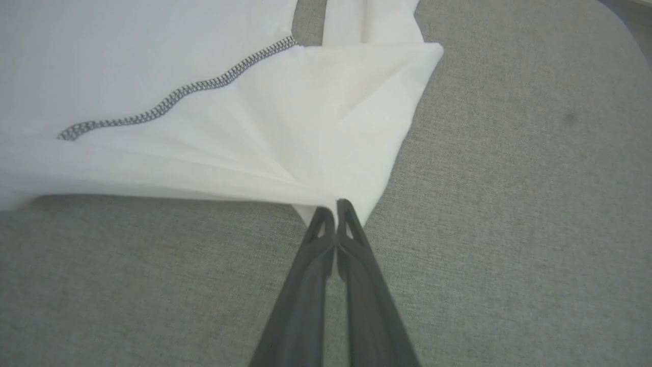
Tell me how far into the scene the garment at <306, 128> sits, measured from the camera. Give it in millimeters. Estimated at 148 millimeters.
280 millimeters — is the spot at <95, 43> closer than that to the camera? yes
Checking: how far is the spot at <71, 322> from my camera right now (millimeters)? 114 millimeters from the camera.
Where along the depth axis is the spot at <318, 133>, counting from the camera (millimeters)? The camera is 147 millimeters from the spot at <318, 133>.
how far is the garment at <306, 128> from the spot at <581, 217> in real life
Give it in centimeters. ~18.3 centimeters
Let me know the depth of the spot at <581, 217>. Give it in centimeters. Its depth is about 15.4 centimeters.
